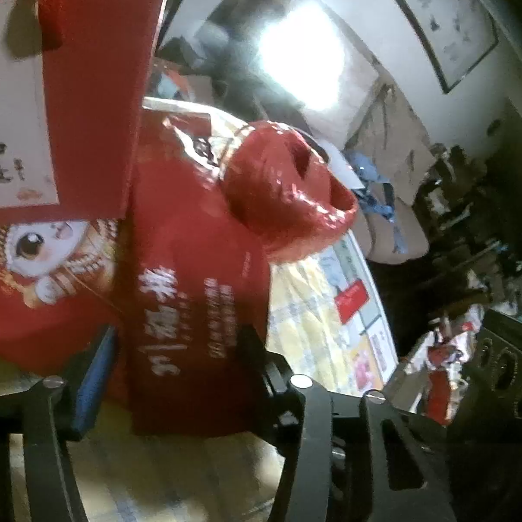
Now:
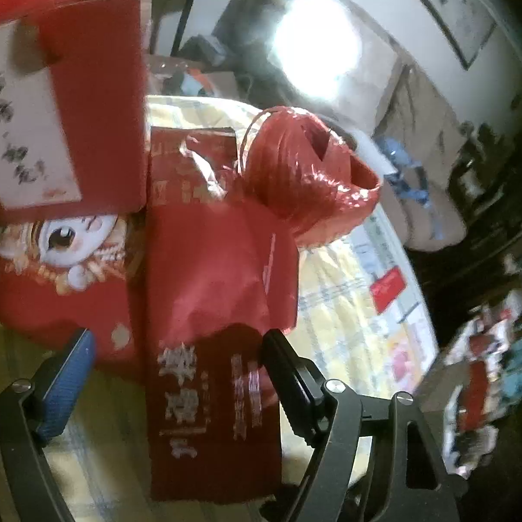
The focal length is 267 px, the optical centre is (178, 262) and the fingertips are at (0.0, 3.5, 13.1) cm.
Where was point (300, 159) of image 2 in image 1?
[282, 177]
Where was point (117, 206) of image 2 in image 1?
[95, 214]
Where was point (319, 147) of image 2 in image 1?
[300, 166]
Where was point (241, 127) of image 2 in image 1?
[219, 136]
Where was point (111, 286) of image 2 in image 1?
[82, 300]
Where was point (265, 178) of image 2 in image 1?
[245, 194]
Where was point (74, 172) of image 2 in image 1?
[54, 174]
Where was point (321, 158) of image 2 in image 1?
[302, 177]
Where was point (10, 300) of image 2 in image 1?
out of view
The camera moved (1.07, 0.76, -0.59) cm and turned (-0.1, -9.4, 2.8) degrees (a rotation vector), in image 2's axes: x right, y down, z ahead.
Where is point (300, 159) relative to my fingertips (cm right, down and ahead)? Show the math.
Same point in image 1: (282, 177)
Lens distortion: too large to triangulate
Estimated depth ~ 14.2 cm
Right of the camera ~ 7.5 cm
Down from the camera ~ -6.3 cm
Offset = (right, down, depth) - fingertips = (7.5, -6.3, 14.2) - (0.0, 3.5, 13.1) = (7.5, -9.8, 1.1) cm
If I closed now, would that point be between the fingertips? no
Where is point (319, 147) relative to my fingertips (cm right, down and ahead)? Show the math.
Same point in image 1: (300, 166)
Lens distortion: too large to triangulate
Estimated depth ~ 15.3 cm
Right of the camera ~ 9.8 cm
Down from the camera ~ -7.9 cm
Offset = (right, down, depth) - fingertips = (9.8, -7.9, 15.3) - (0.0, 3.5, 13.1) = (9.8, -11.4, 2.2) cm
If I closed now, would that point be between the fingertips? no
